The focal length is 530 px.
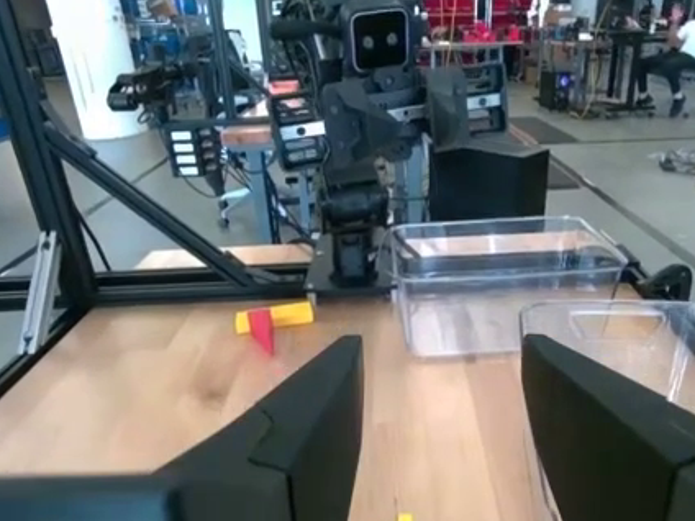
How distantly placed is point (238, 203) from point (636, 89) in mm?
3852

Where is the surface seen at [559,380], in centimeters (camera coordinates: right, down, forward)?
(3.5, 2.0, 8.4)

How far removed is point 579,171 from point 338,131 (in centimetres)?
387.5

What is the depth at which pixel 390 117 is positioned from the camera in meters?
0.401

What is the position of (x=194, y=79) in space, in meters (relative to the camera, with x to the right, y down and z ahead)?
(-0.637, -0.763, 2.312)

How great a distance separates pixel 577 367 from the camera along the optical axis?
0.084 metres

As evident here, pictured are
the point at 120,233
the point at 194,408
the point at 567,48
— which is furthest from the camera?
the point at 567,48

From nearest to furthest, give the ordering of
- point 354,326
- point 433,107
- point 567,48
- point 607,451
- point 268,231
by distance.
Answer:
point 607,451 → point 433,107 → point 354,326 → point 268,231 → point 567,48

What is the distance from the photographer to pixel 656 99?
4.840m

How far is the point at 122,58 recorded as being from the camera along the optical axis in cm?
516.8

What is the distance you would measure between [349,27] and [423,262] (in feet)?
1.066

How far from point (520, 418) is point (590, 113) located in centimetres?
542.2

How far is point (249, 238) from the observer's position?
2907mm

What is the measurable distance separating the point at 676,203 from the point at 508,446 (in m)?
3.301

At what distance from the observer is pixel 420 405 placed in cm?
48.3

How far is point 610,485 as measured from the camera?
0.069 metres

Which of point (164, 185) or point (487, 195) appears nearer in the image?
point (487, 195)

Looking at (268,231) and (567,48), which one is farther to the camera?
(567,48)

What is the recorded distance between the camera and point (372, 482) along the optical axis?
407mm

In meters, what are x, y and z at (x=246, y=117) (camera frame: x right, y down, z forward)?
(-0.356, -0.516, 1.958)

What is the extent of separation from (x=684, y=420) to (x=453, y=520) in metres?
0.347

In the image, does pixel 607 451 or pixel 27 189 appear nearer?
pixel 607 451

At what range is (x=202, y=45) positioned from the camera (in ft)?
7.809
